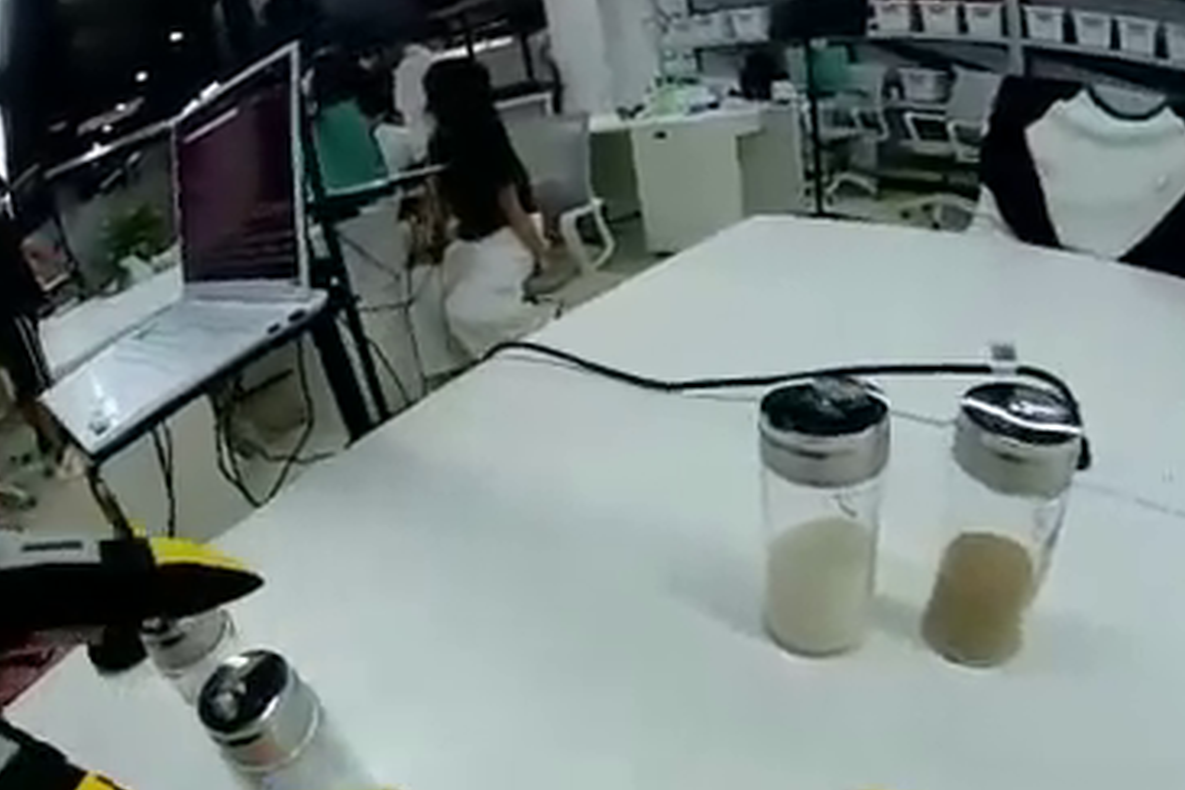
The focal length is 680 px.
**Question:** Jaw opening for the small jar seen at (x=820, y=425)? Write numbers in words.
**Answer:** two inches

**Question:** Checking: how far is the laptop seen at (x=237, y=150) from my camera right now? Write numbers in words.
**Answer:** twenty-one inches

